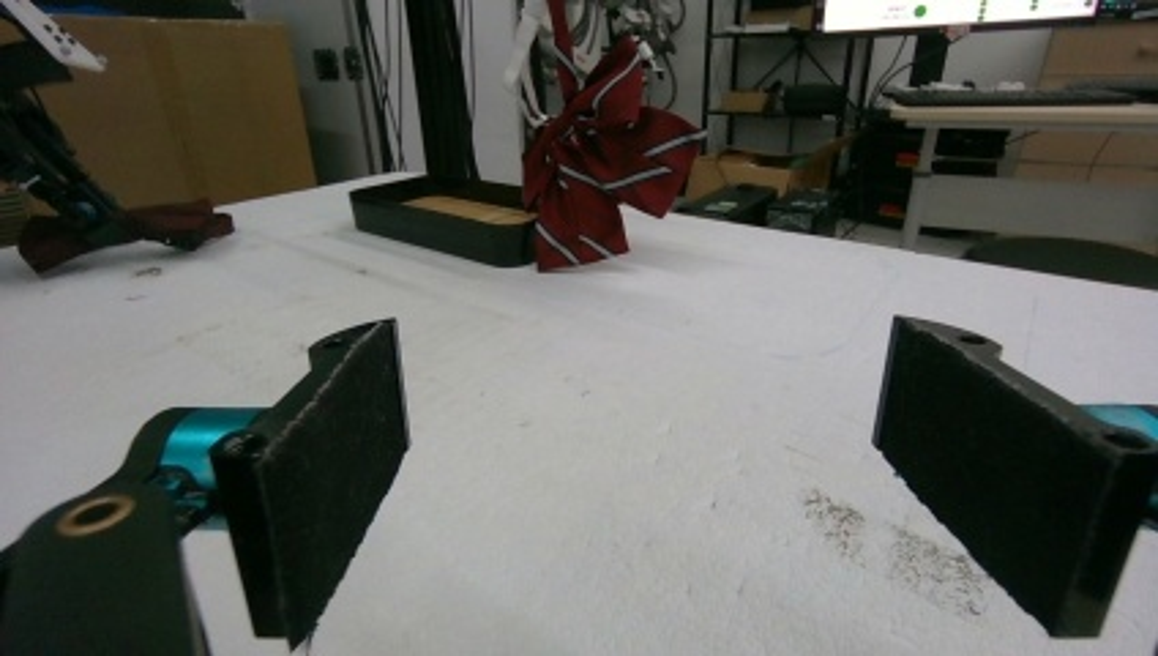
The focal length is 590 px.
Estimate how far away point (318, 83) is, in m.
2.156
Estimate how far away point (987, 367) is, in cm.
7.9
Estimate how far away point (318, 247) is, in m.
0.465
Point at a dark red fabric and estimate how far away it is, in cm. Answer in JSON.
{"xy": [613, 151], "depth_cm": 37.6}
